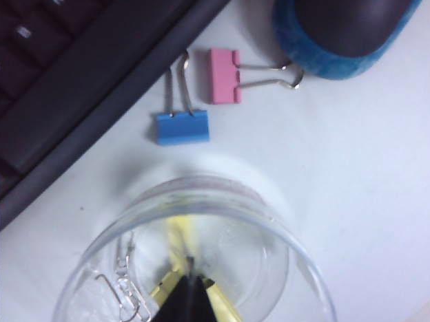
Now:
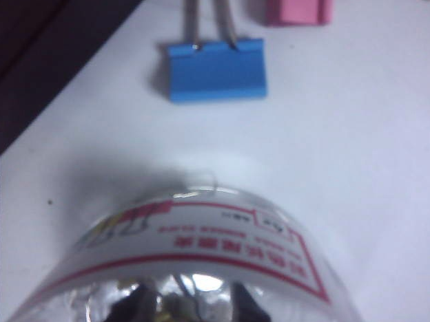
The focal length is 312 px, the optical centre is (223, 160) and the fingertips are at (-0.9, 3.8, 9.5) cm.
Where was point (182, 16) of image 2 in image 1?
[163, 99]
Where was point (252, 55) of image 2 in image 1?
[201, 118]
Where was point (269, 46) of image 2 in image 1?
[210, 114]
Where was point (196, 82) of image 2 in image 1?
[172, 133]
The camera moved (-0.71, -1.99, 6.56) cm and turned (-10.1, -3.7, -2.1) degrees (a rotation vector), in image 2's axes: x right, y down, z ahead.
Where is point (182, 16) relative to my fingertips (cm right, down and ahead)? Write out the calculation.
Match in image 1: (163, 99)
Lens distortion: small
Without the rotation = (163, 99) rotated by (10.1, 3.7, 2.1) degrees = (185, 38)
Disparity in y = 38 - 16 = 22 px
Pixels from centre = 38 - 160 = -122 px
Depth = (focal length × move down - pixels from centre × move ahead) / disparity = (312 × (-1.99) - (-122) × 6.56) / 22 = (-620.88 - (-800.32)) / 22 = 179.44 / 22 = 8.2 cm
Right of the camera = (x - centre x) × depth / focal length = (182 - 223) × 8.2 / 312 = -1.1 cm
Down from the camera = (y - centre y) × depth / focal length = (16 - 160) × 8.2 / 312 = -3.8 cm
From the fingertips = (right, down, depth) - fingertips = (-1.1, -3.8, 8.2) - (-0.9, 3.8, 9.5) = (-0.2, -7.6, -1.3) cm
Between the fingers? no
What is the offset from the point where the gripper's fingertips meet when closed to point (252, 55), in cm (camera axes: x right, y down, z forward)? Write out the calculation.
Match in image 1: (201, 118)
Lens distortion: small
Without the rotation = (201, 118) rotated by (10.1, 3.7, 2.1) degrees = (223, 60)
Disparity in x = 223 - 252 = -29 px
Pixels from centre = 223 - 223 = 0 px
Depth = (focal length × move right - pixels from centre × move ahead) / disparity = (312 × (-0.71) - 0 × 6.56) / (-29) = (-221.52 - 0) / (-29) = -221.52 / (-29) = 7.6 cm
Right of the camera = (x - centre x) × depth / focal length = (252 - 223) × 7.6 / 312 = 0.7 cm
Down from the camera = (y - centre y) × depth / focal length = (55 - 160) × 7.6 / 312 = -2.6 cm
From the fingertips = (right, down, depth) - fingertips = (0.7, -2.6, 7.6) - (-0.9, 3.8, 9.5) = (1.6, -6.4, -1.9) cm
Between the fingers? no
